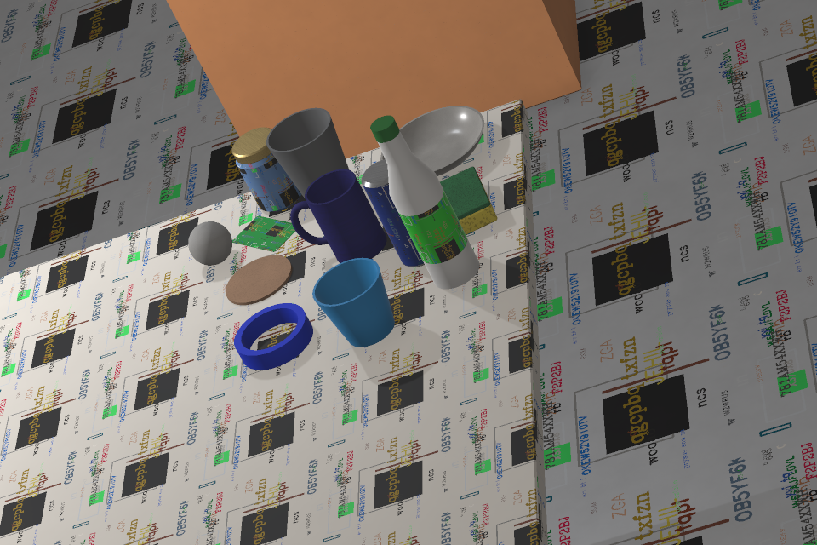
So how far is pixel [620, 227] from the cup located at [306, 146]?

3.3 ft

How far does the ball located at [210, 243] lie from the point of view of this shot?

11.7 ft

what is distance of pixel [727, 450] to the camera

12.8 ft

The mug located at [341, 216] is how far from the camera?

11.3 ft

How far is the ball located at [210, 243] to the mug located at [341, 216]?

0.7 ft

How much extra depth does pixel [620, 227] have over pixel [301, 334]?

3.4 ft

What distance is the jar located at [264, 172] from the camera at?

11.9 ft

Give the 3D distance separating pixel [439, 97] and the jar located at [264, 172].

4.0 ft

